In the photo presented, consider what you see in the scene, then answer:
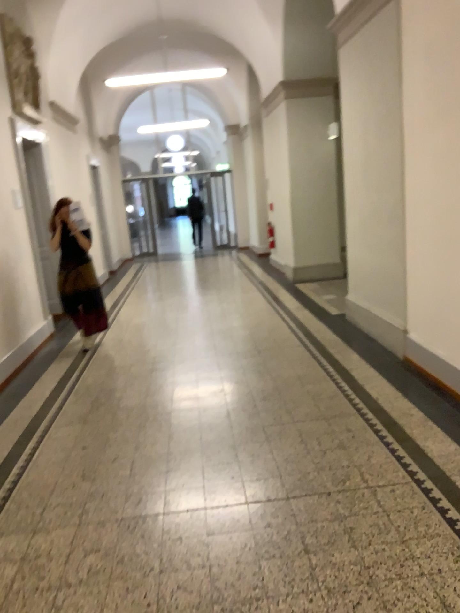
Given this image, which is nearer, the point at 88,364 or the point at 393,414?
the point at 393,414

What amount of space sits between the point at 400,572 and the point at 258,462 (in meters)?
1.04

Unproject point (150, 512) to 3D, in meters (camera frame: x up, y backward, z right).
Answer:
(-1.00, -2.49, -0.39)

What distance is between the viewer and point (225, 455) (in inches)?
117

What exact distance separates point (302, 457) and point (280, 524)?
61 cm

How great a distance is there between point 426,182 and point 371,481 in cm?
211

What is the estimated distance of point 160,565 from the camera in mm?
2125

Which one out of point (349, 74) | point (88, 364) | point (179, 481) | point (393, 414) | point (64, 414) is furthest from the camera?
point (88, 364)

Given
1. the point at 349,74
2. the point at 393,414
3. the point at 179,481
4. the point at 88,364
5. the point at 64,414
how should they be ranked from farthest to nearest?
the point at 88,364, the point at 349,74, the point at 64,414, the point at 393,414, the point at 179,481

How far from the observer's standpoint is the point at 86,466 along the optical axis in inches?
118

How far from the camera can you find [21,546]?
7.66 ft

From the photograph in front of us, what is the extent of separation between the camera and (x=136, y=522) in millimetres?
2422

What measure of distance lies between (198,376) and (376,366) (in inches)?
57.3

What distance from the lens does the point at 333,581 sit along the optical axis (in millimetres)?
1949

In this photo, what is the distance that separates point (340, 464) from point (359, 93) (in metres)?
3.28

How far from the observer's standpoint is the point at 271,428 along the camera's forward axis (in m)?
3.28

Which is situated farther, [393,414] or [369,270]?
[369,270]

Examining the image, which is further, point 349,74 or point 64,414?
point 349,74

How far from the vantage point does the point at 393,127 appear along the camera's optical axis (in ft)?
13.2

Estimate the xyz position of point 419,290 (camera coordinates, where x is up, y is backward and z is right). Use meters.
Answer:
(0.11, -3.84, 1.40)

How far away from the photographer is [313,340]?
4973 millimetres

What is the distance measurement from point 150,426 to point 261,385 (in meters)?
0.97

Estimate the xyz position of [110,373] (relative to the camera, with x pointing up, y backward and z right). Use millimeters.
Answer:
(-620, -4652, -1087)
